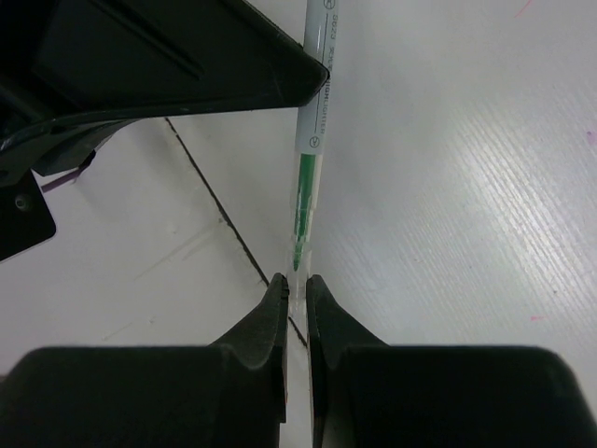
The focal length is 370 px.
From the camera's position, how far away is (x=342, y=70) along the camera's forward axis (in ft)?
0.88

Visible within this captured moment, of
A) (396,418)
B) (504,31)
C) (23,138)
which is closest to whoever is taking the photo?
(396,418)

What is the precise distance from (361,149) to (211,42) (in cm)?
18.7

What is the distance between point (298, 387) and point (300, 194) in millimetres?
281

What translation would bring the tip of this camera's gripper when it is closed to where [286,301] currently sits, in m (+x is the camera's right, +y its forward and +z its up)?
(-0.003, -0.037, 0.000)

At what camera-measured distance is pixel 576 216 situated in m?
0.24

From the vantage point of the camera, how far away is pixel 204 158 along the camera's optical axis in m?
0.32

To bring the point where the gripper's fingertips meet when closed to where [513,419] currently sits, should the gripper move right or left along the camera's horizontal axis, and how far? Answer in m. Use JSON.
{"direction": "right", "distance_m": 0.020}

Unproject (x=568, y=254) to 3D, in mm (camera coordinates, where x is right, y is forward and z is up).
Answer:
(180, 246, -19)

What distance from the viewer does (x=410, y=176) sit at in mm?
269

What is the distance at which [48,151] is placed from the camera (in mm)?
137

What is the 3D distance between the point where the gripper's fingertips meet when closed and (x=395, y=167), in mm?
156

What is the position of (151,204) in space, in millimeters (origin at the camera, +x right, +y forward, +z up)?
(-147, 355, 21)

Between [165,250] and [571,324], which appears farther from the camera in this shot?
[165,250]

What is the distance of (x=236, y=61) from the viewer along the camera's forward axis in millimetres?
104

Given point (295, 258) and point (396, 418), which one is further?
point (295, 258)

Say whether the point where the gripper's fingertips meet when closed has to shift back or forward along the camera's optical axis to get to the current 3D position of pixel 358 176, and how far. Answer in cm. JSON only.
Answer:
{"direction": "forward", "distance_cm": 13.3}

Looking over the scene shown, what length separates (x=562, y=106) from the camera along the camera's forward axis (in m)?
0.23

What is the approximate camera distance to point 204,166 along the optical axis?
326 millimetres

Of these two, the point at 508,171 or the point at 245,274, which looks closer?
the point at 508,171

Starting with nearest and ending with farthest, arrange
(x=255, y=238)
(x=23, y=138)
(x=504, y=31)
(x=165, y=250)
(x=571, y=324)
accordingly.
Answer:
1. (x=23, y=138)
2. (x=504, y=31)
3. (x=571, y=324)
4. (x=255, y=238)
5. (x=165, y=250)

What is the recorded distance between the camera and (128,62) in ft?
0.35

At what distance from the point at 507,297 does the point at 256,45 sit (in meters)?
0.25

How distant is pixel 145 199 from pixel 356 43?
9.38 inches

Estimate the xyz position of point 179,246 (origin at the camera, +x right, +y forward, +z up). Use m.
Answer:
(-0.120, 0.355, -0.020)

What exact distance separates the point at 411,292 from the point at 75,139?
24.5cm

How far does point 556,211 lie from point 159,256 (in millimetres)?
340
